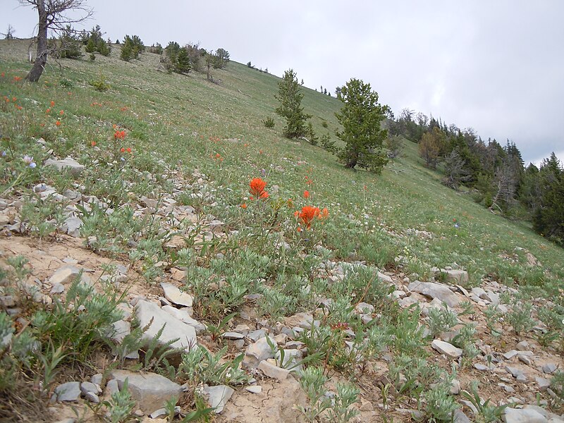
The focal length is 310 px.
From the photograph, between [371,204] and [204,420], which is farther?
[371,204]

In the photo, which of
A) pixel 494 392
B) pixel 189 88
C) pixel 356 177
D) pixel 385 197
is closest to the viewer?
pixel 494 392

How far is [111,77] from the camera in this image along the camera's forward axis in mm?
26516

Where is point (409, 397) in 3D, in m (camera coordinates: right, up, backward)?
(1.06, -1.55, -2.55)

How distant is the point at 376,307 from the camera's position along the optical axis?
12.6ft

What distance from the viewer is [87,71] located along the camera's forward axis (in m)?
26.5

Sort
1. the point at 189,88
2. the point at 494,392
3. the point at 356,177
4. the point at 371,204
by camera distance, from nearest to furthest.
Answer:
the point at 494,392
the point at 371,204
the point at 356,177
the point at 189,88

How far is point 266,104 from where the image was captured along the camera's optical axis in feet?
152

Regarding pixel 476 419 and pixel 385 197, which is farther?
pixel 385 197

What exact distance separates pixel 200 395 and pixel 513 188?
6903cm

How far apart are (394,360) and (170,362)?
79.5 inches

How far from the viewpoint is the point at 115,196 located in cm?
480

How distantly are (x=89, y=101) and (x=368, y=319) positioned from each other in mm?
15083

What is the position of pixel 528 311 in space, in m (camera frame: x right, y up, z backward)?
(3.43, -1.39, -4.27)

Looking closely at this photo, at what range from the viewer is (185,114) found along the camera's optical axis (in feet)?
67.4

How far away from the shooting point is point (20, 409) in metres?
1.44

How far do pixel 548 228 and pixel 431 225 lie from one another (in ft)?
126

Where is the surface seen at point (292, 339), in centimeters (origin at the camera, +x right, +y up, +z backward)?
(10, -120, -289)

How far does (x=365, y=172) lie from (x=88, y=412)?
23.3 metres

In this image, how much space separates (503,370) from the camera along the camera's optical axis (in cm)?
327

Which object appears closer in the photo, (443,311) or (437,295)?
(443,311)

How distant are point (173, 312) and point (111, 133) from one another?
7.82 metres

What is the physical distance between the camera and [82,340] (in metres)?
1.90
